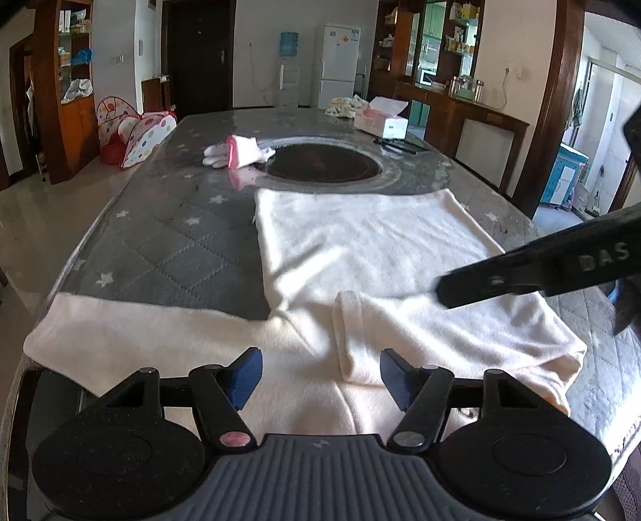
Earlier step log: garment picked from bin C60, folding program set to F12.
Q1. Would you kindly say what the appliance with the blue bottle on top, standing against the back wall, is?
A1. A water dispenser

Q2. Would you say the surface at x=268, y=202 or the surface at x=351, y=83 is farther from the camera?
A2. surface at x=351, y=83

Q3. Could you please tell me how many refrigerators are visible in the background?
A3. There is one refrigerator visible.

Q4. How far is it from the cream sweatshirt located at x=372, y=256 over to the surface at x=434, y=73, in centimetres? Number only.
A4. 444

Q5. between the surface at x=434, y=73 and the cream sweatshirt located at x=372, y=256 which is further from camera
A5. surface at x=434, y=73

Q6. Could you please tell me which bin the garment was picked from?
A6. Bin C60

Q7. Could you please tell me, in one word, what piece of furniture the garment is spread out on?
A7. Table

